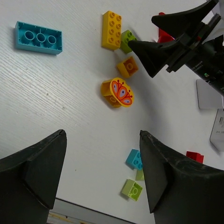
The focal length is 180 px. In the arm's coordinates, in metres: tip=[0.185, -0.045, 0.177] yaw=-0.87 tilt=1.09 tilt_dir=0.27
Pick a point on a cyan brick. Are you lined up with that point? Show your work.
Cyan brick: at (38, 38)
Spot straight below the gripper: (37, 128)
Offset right in the image ≈ -0.008 m
Offset up in the image ≈ 0.135 m
Image right, in the arm's axes = (cos(yaw), sin(yaw)) = (cos(-0.87), sin(-0.87)) = (0.645, -0.764)
Image up, in the arm's axes = (-sin(yaw), cos(yaw)) = (0.764, 0.645)
Move = offset right × image right + offset up × image up = -0.008 × (0.645, -0.764) + 0.135 × (0.764, 0.645) = (0.098, 0.093) m
New position = tip + move = (0.185, -0.045) + (0.098, 0.093) = (0.283, 0.048) m
Distance to move = √(0.098² + 0.093²) = 0.135 m
Lined up (within 0.02 m)? 0.135 ≥ 0.02, so no
